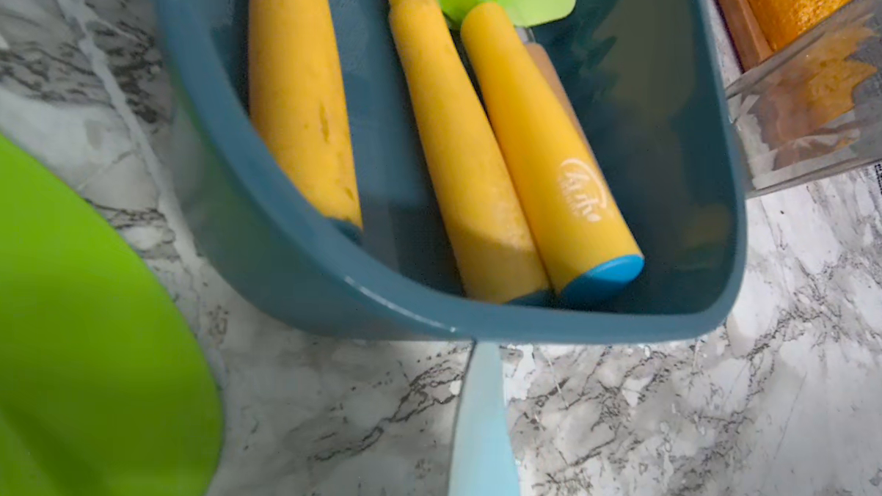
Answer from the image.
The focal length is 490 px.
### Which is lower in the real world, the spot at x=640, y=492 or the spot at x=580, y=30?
The spot at x=640, y=492.

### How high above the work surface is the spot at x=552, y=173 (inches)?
1.5 in.

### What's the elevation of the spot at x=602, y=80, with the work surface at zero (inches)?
1.1 in.

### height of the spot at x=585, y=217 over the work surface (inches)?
1.7 in.

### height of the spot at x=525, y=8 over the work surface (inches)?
0.9 in.

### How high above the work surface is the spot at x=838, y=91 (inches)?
2.6 in.

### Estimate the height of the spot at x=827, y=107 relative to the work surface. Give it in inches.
2.4 in.

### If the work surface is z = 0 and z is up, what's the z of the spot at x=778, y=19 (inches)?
0.7 in.

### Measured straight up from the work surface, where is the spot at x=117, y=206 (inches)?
0.0 in.

